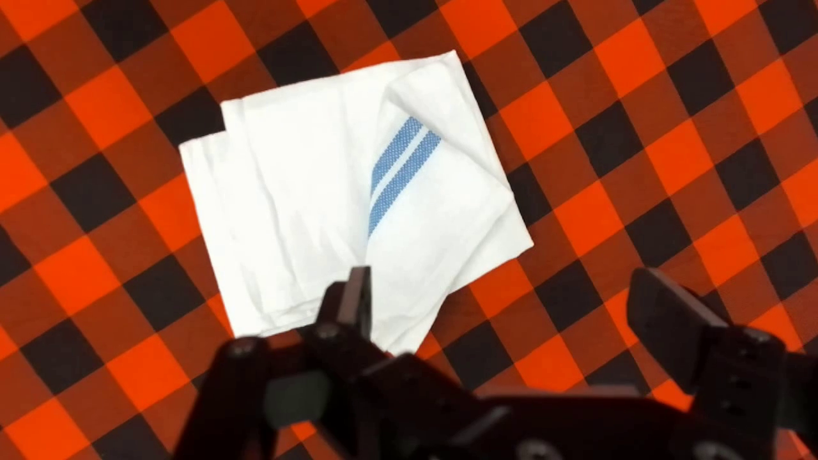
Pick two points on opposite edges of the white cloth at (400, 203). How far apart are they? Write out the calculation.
Real size ≈ 21.2 cm
Endpoints: (210, 256), (504, 175)
Size in pixels = sqrt((504 - 210)^2 + (256 - 175)^2) = 305 px
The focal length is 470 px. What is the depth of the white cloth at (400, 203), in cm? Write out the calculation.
Depth = focal length * real size / size in pixels = 470 * 21.2 / 305 = 32.7 cm
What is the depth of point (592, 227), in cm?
34.8
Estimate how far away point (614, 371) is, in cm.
36.2
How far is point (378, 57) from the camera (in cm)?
32.1
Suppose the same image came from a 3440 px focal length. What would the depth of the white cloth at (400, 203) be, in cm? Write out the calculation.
Depth = focal length * real size / size in pixels = 3440 * 21.2 / 305 = 239.1 cm
